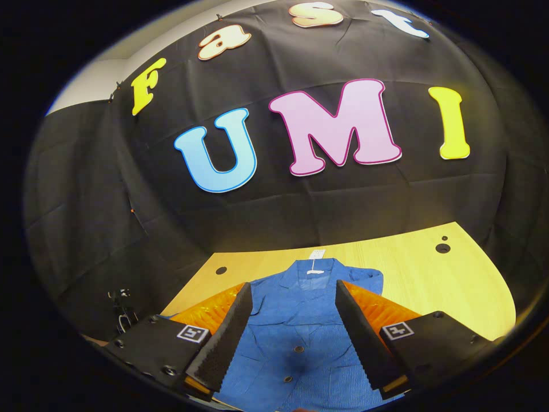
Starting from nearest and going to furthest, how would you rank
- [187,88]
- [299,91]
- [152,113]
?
[299,91], [187,88], [152,113]

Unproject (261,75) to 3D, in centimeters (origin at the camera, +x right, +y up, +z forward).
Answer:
(-5.5, 47.4, 44.7)

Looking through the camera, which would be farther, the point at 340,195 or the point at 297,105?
the point at 340,195

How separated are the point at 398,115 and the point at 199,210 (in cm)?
85.1

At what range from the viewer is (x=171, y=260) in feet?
2.744

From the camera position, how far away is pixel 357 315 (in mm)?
84

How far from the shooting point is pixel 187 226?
0.833m

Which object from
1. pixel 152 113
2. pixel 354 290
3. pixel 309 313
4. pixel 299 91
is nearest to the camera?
pixel 354 290

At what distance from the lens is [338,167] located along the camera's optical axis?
1.745ft

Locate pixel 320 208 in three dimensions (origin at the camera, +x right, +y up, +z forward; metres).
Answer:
(0.159, -0.010, 0.620)

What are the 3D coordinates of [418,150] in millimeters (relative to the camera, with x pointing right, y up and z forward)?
(442, 203, 418)

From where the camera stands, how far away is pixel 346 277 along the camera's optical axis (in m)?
0.468

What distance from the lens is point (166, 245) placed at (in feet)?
2.667

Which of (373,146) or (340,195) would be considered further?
(340,195)

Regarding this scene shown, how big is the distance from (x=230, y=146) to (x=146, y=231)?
61.8 centimetres

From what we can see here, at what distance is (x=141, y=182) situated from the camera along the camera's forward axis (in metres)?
0.726

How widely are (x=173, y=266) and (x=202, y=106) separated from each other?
0.886 meters

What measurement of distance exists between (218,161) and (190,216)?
0.341 metres

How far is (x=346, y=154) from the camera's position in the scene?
503 mm

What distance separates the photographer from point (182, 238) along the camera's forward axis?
0.863 metres

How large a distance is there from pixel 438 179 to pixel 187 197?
98.9 cm

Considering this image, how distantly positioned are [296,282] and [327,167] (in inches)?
16.68

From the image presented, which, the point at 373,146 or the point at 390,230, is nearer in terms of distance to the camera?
the point at 373,146
